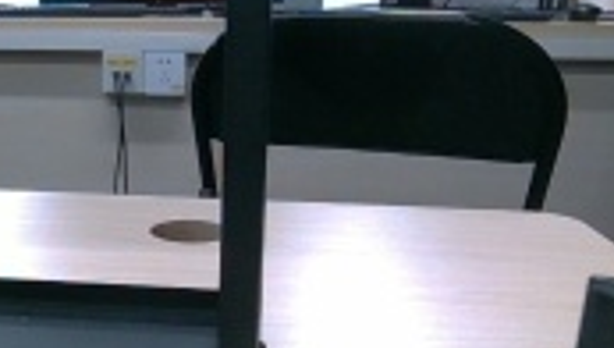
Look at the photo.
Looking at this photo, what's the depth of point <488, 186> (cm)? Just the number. 162.0
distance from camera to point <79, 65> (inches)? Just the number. 62.9
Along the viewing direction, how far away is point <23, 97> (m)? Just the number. 1.604
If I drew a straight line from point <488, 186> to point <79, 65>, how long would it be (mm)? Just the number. 852
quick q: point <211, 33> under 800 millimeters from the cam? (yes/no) no
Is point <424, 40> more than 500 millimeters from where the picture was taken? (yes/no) yes
